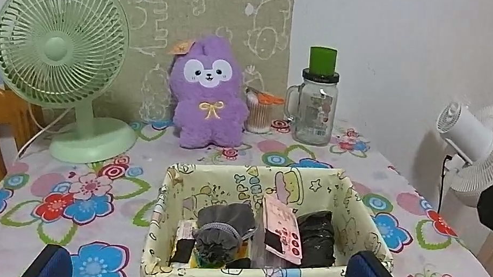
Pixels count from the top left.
Were the photo printed and hung upside down on a wall, which of the grey pouch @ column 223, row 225 or the green fan would be seen nearer the ceiling?
The grey pouch.
Sliding the grey pouch toward the green fan? Push it left or right, as the camera sees it?
Left.
Turned a quarter turn clockwise, would the green fan sit above the grey pouch in the picture?
Yes.
Sorting objects by depth in ascending order, with depth measured from the camera, which comes first, the purple plush toy or the grey pouch?
The grey pouch.
With pixel rows counted downward from the top edge, which has the smaller row number, the green fan or the grey pouch?
The green fan.
